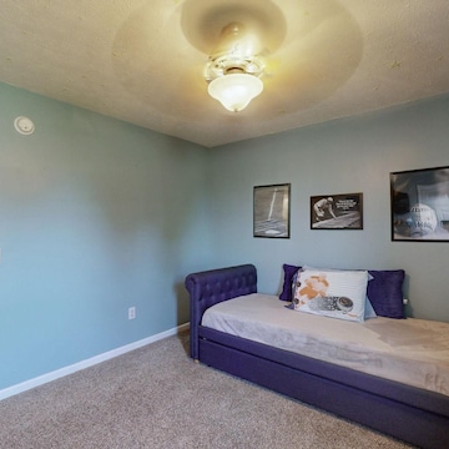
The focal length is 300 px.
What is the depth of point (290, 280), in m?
3.09
